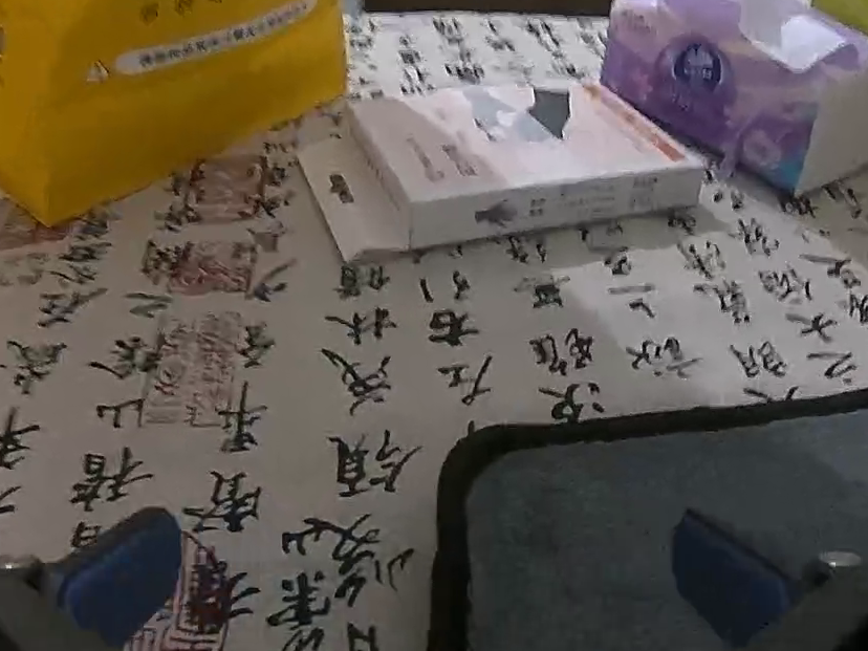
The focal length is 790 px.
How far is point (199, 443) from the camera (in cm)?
22.0
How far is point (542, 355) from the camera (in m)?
0.254
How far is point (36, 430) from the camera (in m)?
0.220
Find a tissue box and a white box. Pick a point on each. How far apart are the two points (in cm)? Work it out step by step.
Tissue box: pixel (750, 76), depth ≈ 32.6 cm
White box: pixel (453, 165), depth ≈ 30.2 cm
Offset in the image plane ≈ 14.7 cm
Depth offset = 32.6 − 30.2 = 2.4 cm
Distance = √(offset in the image plane² + depth offset²) = √(14.7² + 2.4²) = 14.9 cm
